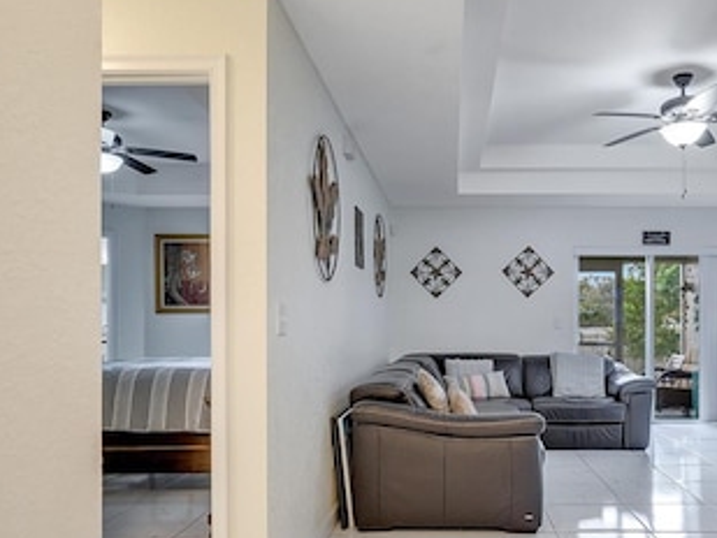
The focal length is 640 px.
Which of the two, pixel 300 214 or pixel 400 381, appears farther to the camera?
pixel 400 381

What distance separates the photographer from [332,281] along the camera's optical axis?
3.85 m

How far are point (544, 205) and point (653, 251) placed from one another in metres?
1.45

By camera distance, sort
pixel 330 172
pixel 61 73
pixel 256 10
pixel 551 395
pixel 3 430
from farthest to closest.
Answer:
pixel 551 395 > pixel 330 172 > pixel 256 10 > pixel 61 73 > pixel 3 430

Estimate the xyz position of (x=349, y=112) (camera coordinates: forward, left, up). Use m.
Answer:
(4.15, 0.02, 0.96)

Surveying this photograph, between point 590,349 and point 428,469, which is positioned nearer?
point 428,469

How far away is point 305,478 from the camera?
3.07 meters

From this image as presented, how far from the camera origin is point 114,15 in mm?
2733

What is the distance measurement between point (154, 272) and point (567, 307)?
481 cm

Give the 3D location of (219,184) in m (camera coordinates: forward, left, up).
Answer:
(2.58, 0.50, 0.31)

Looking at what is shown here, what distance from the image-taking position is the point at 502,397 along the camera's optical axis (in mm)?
6258

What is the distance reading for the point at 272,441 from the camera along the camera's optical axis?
101 inches

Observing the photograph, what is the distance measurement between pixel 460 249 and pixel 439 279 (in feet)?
1.42

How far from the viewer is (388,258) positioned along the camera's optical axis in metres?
7.37

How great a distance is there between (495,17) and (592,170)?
12.6ft

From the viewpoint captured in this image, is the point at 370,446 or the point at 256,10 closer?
the point at 256,10

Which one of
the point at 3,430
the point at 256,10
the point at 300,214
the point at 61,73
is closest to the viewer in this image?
the point at 3,430

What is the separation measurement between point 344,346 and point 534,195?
3367 mm

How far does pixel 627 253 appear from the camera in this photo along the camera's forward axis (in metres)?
7.24

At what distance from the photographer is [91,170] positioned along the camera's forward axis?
125 centimetres

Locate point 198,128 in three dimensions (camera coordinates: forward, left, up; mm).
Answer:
(5843, 1287, 1161)

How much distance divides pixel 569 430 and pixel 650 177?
2.79 meters

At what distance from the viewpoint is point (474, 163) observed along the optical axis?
243 inches
